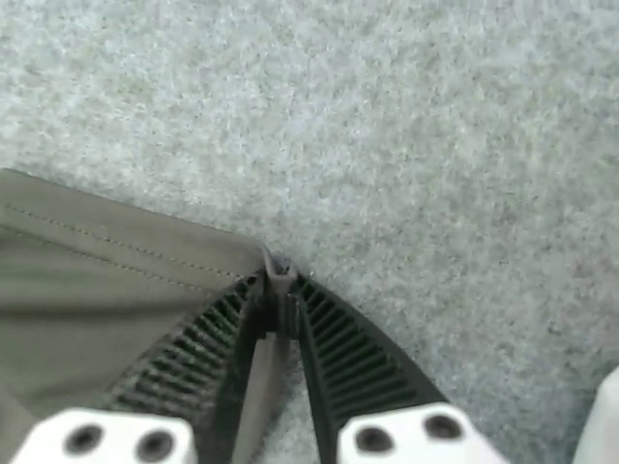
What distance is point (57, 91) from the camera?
0.453ft

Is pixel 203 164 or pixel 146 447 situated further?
pixel 203 164

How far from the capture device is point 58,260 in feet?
0.446

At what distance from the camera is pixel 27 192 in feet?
0.454

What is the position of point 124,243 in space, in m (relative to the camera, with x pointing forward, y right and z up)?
(0.134, -0.055, -0.005)

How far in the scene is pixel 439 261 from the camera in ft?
0.427

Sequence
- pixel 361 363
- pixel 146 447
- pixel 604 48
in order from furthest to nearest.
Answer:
1. pixel 604 48
2. pixel 361 363
3. pixel 146 447

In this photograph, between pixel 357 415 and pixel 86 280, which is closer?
pixel 357 415

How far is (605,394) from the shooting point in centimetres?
11.9

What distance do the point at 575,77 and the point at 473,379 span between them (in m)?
0.091

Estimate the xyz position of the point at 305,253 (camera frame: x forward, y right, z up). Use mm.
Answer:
(134, 0, -8)

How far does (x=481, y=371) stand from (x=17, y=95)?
16.7cm

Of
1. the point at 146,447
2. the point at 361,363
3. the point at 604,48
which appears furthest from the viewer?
the point at 604,48

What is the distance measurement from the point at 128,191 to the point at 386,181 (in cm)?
8.0

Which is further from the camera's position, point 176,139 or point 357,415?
point 176,139

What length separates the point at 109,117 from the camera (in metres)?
0.137

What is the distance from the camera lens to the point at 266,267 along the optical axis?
130mm

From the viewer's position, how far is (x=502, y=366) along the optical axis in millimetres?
130

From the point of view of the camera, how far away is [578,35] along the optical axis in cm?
12.2

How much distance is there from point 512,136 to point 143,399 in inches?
4.51

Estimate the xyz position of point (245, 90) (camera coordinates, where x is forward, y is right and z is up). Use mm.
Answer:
(133, -18, 41)

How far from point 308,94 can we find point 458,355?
90 mm
